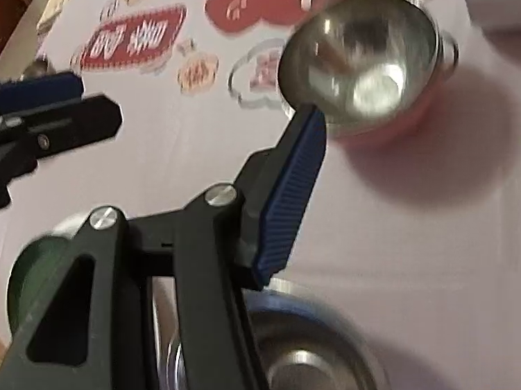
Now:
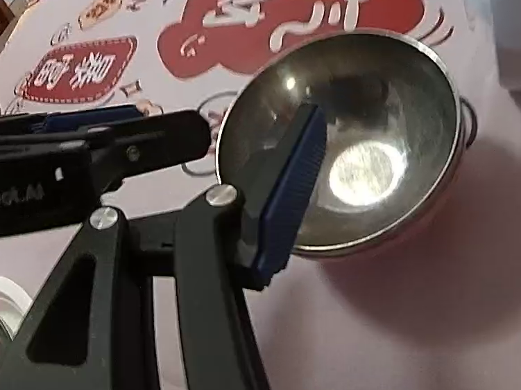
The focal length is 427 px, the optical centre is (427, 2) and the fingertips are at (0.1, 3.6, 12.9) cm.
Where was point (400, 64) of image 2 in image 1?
[400, 10]
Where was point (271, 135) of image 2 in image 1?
[313, 64]
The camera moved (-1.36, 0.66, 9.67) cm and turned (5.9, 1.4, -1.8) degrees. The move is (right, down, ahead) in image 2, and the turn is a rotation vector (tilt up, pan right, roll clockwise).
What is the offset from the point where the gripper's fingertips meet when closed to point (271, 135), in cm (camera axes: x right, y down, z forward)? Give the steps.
Match in image 1: (313, 64)
Lens distortion: too large to triangulate
Estimated depth ≈ 19.9 cm
Right of the camera ≈ -7.9 cm
Down from the camera ≈ 6.7 cm
From the fingertips = (right, down, depth) − fingertips = (-7.9, 6.7, 19.9) − (0.1, 3.6, 12.9) = (-8.0, 3.1, 7.0) cm
Between the fingers? no
